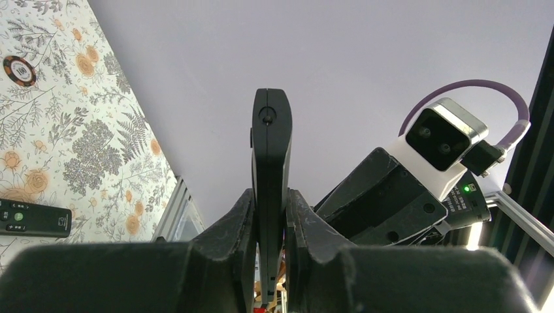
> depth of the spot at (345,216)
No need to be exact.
8 inches.
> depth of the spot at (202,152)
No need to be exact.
30 inches.
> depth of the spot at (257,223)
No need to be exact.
4 inches.
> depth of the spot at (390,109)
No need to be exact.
28 inches.
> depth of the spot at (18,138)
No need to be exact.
14 inches.
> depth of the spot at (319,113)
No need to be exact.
28 inches.
